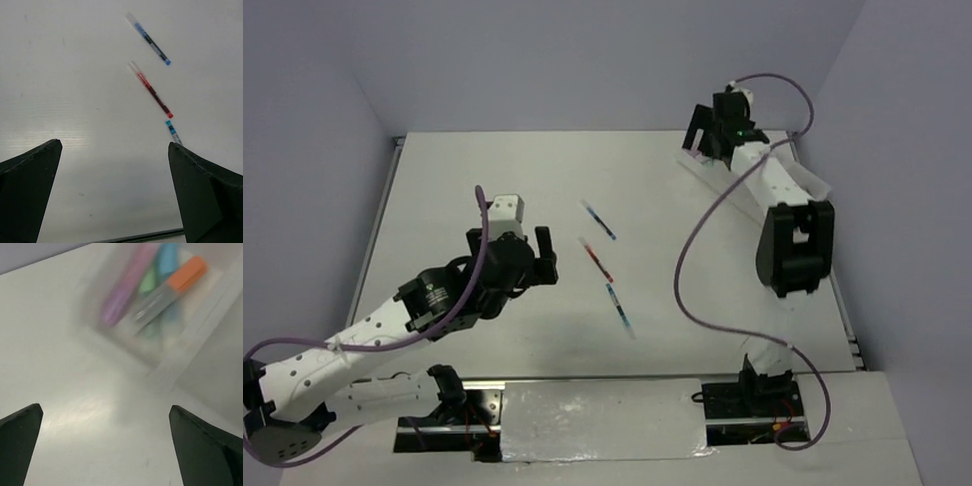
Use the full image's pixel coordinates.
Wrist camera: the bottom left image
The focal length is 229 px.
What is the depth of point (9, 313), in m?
0.323
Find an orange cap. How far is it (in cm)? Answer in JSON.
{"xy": [178, 281], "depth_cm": 25.2}
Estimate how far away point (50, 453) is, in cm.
30.9
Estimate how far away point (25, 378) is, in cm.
31.7
